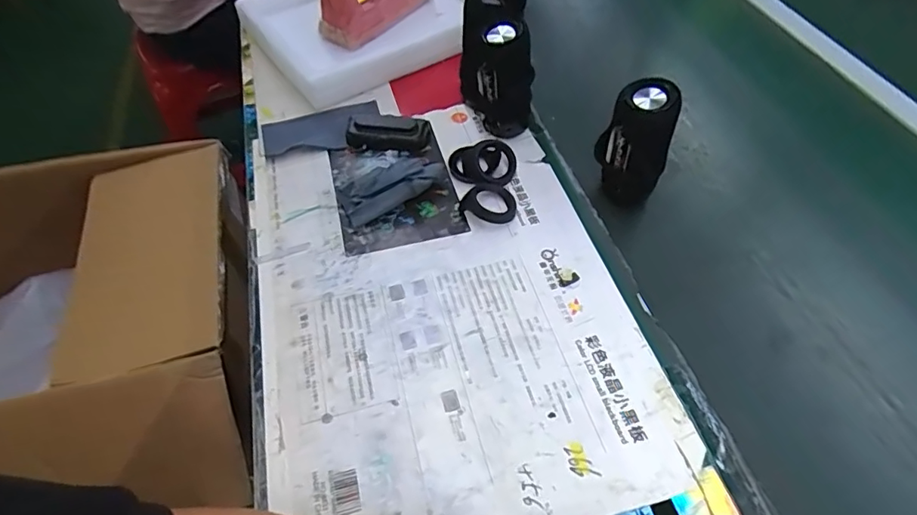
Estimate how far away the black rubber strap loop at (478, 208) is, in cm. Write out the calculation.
Endpoints: (459, 204), (516, 204)
True size ≈ 6.7 cm
Size in the image = 516 - 459 = 57 px
Focal length ≈ 520 px
Depth = focal length * true size / size in the image = 520 * 6.7 / 57 = 61.1 cm
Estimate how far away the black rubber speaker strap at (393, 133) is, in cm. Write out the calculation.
Endpoints: (346, 131), (431, 134)
True size ≈ 11.2 cm
Size in the image = sqrt((431 - 346)^2 + (134 - 131)^2) = 85 px
Depth = focal length * true size / size in the image = 520 * 11.2 / 85 = 68.5 cm
